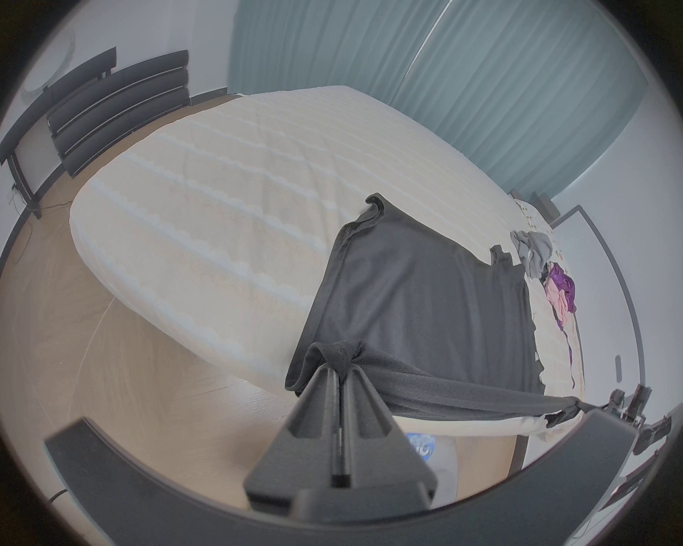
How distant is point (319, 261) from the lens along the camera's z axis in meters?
0.23

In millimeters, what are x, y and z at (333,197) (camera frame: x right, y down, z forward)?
(-12, -122, 286)

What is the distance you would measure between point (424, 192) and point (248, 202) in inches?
15.63

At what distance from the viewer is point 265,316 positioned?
0.583 feet

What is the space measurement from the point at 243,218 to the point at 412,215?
0.30 metres

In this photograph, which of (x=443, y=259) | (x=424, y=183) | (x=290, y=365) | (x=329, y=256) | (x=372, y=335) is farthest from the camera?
(x=424, y=183)

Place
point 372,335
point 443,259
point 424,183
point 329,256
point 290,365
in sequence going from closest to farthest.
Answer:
1. point 290,365
2. point 372,335
3. point 329,256
4. point 443,259
5. point 424,183

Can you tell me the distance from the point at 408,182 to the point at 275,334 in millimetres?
429

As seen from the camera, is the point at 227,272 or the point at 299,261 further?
the point at 299,261

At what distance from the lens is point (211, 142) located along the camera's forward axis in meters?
0.26

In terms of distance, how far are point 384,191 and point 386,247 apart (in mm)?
146

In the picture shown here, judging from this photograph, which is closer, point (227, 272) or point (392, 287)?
point (227, 272)

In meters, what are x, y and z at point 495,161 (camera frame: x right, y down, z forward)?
(1.323, -0.949, 1.126)

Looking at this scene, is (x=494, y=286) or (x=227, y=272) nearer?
(x=227, y=272)

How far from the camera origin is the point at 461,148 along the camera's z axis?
1.17 m

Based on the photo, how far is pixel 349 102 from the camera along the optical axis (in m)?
0.65

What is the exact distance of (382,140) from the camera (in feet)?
1.60

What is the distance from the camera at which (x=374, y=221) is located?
274 mm

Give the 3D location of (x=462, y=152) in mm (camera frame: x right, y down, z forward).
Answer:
(1022, -1009, 1191)

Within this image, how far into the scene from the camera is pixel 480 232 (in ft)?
1.45

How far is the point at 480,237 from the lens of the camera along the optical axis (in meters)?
0.43

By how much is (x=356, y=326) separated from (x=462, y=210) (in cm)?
48.4

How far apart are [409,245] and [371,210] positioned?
8.5 centimetres
